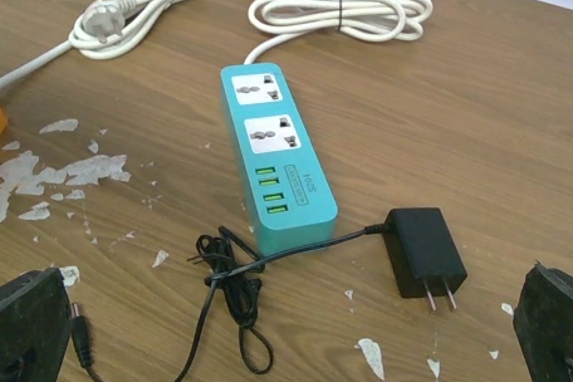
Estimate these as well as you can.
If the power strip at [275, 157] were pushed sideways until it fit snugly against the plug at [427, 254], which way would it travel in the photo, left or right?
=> right
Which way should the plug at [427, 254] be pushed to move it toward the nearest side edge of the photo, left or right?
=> right
